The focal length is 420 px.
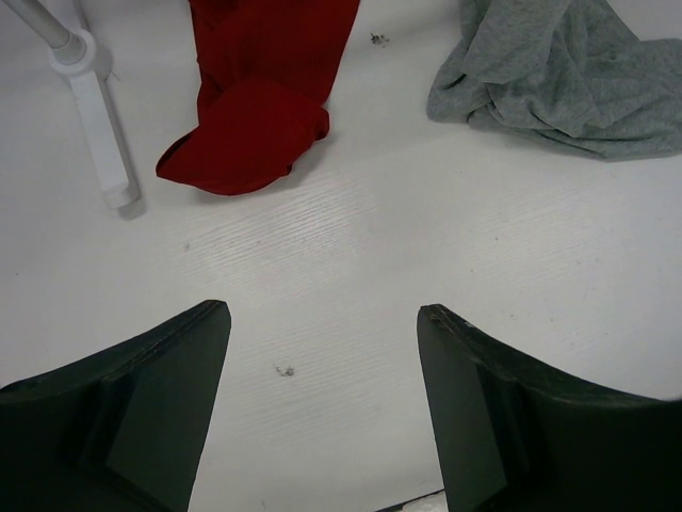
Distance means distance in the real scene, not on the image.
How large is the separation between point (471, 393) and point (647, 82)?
0.440m

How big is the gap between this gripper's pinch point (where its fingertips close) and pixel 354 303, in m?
0.250

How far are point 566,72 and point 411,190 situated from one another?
0.571ft

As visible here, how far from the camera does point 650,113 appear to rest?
0.382 metres

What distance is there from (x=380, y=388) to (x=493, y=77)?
29.4cm

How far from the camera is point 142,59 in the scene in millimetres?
465

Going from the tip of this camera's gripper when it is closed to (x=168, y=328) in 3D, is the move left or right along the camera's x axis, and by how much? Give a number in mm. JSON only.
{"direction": "left", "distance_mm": 39}

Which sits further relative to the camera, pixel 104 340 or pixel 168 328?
pixel 104 340

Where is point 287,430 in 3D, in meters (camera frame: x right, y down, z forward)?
(-0.046, 0.155, 0.383)

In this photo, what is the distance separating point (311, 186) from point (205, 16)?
218 millimetres

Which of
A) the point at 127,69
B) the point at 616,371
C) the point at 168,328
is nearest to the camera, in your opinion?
the point at 168,328

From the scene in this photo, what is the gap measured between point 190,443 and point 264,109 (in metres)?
0.339

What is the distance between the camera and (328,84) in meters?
0.435

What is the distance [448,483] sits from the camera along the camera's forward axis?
0.111 meters

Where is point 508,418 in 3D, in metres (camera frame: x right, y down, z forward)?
(0.030, 0.027, 0.072)

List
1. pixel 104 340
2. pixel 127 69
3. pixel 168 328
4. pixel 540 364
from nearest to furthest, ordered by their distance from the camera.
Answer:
pixel 540 364, pixel 168 328, pixel 104 340, pixel 127 69

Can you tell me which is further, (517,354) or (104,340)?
(104,340)

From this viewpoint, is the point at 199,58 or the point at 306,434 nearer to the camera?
the point at 306,434

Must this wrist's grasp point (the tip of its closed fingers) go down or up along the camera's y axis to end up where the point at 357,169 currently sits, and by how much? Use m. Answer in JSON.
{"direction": "up", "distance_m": 0.111}

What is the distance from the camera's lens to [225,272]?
414mm

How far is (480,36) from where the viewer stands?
0.333 metres

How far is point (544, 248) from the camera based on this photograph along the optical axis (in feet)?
1.282

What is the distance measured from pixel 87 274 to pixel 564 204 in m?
0.481

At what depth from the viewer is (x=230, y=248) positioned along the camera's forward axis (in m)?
0.418

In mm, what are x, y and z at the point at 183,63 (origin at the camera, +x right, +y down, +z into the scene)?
(-170, -221, 459)

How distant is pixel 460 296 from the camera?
0.390 meters

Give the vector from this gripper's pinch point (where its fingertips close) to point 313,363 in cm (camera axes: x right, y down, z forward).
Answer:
(-1.6, 7.8, 24.2)
